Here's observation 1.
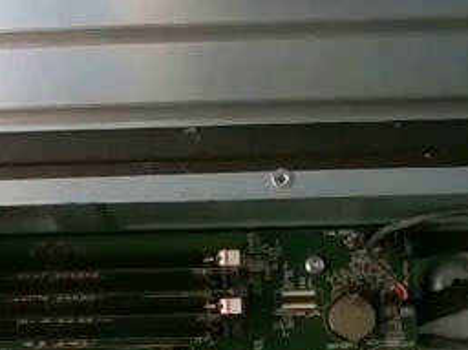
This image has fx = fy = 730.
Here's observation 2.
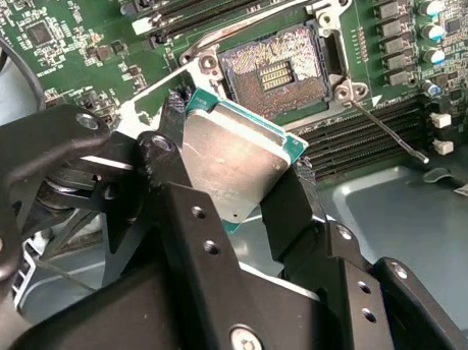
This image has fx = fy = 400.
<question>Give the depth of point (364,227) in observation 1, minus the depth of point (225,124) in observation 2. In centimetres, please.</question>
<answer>20 cm.</answer>
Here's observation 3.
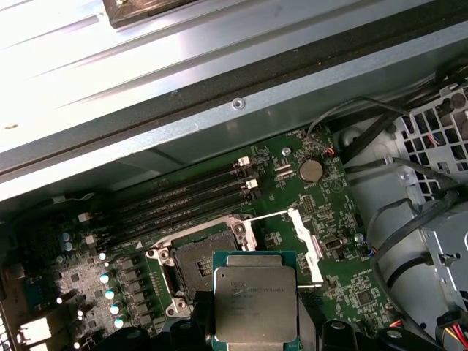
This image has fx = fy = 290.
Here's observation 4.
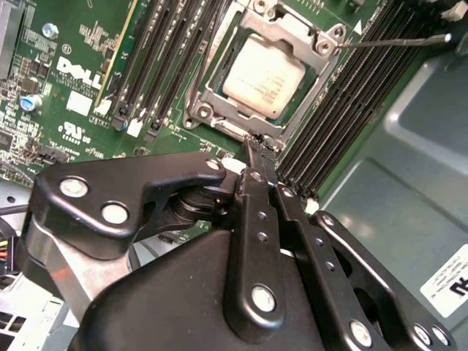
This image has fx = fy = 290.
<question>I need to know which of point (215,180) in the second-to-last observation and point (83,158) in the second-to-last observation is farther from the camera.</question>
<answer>Point (215,180) in the second-to-last observation.</answer>
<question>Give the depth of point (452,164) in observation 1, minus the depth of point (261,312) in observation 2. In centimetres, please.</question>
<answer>11 cm.</answer>
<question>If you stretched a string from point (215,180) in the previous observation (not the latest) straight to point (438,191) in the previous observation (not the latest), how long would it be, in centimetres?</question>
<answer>18 cm.</answer>
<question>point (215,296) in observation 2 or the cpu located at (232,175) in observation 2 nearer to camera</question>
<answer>Point (215,296) in observation 2.</answer>
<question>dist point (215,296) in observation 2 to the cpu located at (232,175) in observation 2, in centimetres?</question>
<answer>8 cm.</answer>
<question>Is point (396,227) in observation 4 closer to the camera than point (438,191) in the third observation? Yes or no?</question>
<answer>Yes.</answer>
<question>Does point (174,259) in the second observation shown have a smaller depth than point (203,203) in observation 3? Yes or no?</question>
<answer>Yes.</answer>
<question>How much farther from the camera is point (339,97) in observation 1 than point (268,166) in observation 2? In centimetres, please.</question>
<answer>21 cm.</answer>
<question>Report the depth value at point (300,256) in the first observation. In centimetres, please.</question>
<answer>33 cm.</answer>
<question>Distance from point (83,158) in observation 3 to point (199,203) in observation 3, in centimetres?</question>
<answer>15 cm.</answer>
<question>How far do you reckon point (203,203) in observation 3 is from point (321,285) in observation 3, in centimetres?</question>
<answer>13 cm.</answer>
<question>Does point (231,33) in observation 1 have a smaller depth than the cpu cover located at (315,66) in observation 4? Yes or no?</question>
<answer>No.</answer>
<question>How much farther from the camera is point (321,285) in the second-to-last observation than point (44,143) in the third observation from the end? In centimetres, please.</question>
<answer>17 cm.</answer>
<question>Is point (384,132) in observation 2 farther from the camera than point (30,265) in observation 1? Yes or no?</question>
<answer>No.</answer>
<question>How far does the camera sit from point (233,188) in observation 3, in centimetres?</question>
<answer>26 cm.</answer>
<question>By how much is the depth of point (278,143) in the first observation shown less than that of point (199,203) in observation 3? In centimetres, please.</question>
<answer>8 cm.</answer>
